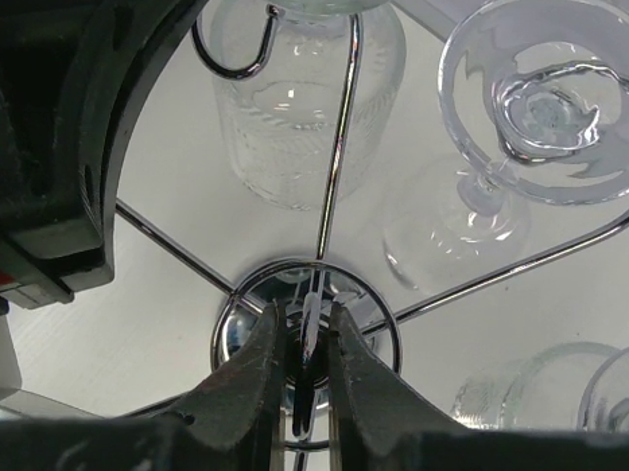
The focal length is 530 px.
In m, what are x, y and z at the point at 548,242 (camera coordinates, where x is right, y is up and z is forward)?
(0.222, -0.007, 0.492)

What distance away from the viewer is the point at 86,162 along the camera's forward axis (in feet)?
0.287

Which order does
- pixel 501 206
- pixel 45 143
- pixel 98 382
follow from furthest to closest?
pixel 501 206
pixel 98 382
pixel 45 143

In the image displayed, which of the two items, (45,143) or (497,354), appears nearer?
(45,143)

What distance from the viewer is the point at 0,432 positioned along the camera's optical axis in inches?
1.32

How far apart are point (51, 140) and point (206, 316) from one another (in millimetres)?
403

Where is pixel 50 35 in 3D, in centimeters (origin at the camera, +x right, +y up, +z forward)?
(-4.4, 3.4, 8.9)

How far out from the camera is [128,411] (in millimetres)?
457

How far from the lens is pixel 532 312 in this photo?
479mm

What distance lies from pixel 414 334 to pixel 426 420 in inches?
16.22

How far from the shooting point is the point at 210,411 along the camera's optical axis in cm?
7.8

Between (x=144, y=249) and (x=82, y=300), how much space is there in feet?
0.231

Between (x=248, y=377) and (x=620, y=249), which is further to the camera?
(x=620, y=249)

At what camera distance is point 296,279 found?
1.548 ft

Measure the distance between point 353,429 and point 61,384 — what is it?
0.464m

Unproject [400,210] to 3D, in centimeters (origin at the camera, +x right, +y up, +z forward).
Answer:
(8.1, 2.3, 49.5)

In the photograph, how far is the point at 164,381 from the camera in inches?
18.21

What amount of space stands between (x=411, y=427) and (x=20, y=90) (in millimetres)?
81

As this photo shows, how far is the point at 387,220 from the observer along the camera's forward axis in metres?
0.493

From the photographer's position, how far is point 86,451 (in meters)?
0.032

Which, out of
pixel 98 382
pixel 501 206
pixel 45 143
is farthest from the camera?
pixel 501 206

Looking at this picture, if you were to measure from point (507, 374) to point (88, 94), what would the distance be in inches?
18.00

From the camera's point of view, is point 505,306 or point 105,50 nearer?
point 105,50
